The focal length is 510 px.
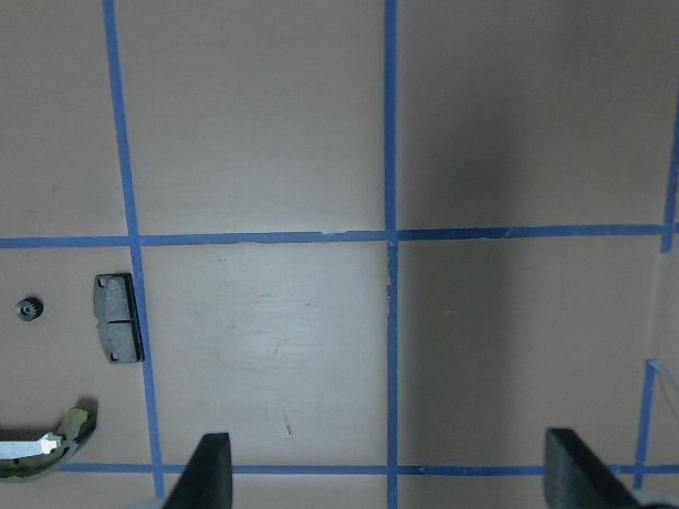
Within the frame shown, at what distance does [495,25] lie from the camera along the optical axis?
423 mm

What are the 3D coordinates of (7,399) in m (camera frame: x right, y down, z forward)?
(-0.340, 0.148, 0.525)

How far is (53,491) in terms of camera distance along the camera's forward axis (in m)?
0.545

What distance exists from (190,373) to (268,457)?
116 mm

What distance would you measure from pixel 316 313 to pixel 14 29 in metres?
0.366

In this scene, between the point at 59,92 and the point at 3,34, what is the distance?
0.067m

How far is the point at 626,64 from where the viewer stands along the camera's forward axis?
42.2cm

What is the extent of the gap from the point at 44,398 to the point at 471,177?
47.3cm

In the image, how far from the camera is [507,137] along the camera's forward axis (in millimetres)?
441

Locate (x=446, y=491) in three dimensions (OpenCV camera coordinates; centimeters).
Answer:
(10.8, 24.0, 51.5)

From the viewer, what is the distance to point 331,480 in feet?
1.706

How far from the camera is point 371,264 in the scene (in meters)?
0.472

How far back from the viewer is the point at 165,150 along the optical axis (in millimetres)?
463

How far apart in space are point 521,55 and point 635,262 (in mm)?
208

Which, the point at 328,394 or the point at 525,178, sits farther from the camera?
the point at 328,394

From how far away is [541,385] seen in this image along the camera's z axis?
1.592ft

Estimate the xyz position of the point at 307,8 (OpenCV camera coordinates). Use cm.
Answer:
(-2.6, -20.6, 43.0)

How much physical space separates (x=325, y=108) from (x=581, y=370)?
338 mm

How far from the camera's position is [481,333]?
0.479 metres

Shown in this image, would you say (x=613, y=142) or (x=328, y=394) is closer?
(x=613, y=142)

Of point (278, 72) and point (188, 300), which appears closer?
point (278, 72)
